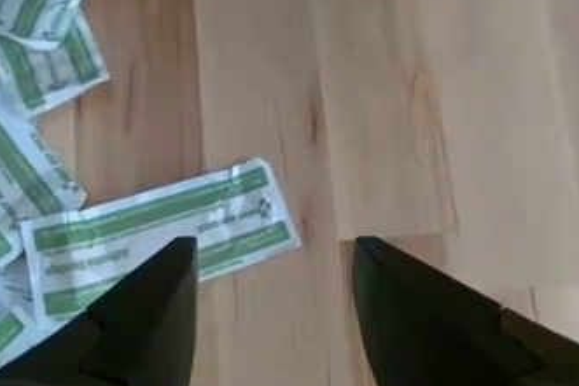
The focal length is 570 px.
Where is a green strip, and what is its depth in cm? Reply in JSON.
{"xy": [65, 236], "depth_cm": 18.4}
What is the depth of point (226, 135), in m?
0.199
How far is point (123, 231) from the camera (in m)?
0.186
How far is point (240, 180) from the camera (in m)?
0.196
